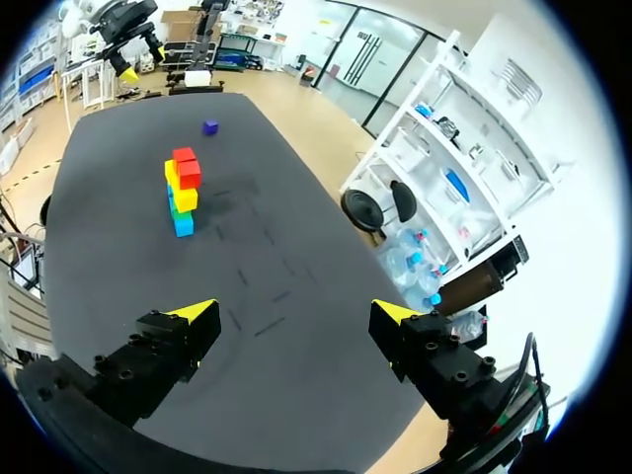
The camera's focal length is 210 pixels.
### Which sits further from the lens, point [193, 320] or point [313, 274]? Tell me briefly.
In this photo, of point [313, 274] and point [193, 320], the more distant one is point [313, 274].

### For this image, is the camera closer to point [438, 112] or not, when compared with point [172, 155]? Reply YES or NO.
NO

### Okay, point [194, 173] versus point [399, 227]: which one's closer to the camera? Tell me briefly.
Measured from the camera, the closer of point [194, 173] and point [399, 227] is point [194, 173].

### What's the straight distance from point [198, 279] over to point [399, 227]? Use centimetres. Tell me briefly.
Taking depth into account, point [198, 279] and point [399, 227] are 129.6 centimeters apart.

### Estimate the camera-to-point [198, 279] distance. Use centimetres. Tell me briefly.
The distance from the camera to point [198, 279] is 29.0 centimeters.

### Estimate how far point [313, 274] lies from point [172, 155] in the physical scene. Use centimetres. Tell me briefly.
Straight-line distance, point [172, 155] to point [313, 274]: 41.3 centimeters.

